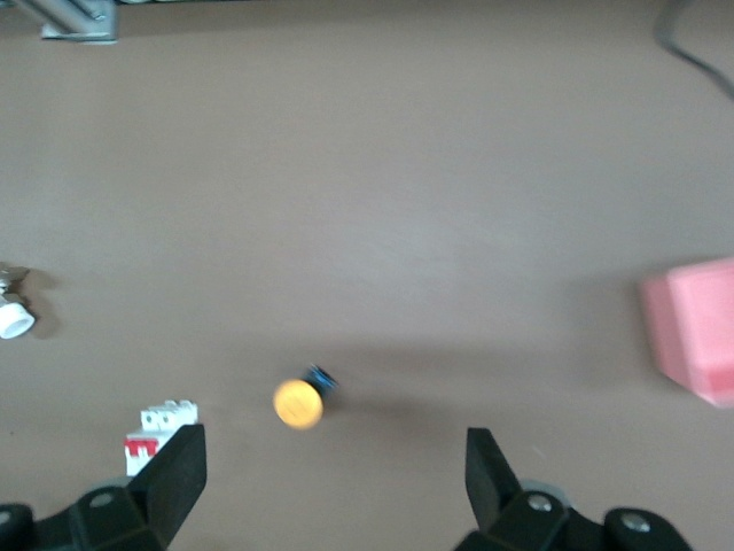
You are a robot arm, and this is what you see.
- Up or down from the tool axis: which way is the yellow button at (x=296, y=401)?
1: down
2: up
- 1: down
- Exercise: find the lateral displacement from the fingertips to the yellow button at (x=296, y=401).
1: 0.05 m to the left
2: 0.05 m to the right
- 1: 0.05 m to the left
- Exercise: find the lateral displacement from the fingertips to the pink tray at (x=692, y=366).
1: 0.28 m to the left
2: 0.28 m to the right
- 2: 0.28 m to the right
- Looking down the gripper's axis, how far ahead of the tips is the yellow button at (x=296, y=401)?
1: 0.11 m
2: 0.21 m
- 2: 0.21 m
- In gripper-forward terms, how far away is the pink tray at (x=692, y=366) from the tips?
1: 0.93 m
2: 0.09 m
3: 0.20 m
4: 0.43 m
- 3: 0.20 m
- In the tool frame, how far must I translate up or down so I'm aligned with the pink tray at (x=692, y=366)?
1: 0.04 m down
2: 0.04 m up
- 1: 0.04 m down
